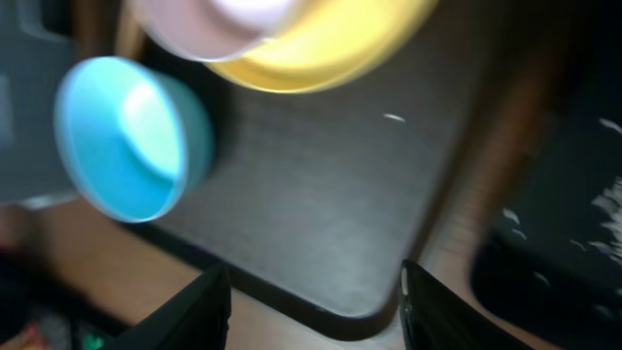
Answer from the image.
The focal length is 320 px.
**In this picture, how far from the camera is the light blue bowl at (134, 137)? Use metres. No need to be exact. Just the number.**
0.28

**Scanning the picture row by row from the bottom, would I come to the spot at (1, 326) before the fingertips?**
yes

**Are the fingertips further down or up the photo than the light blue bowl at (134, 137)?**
down

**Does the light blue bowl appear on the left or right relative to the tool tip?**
left

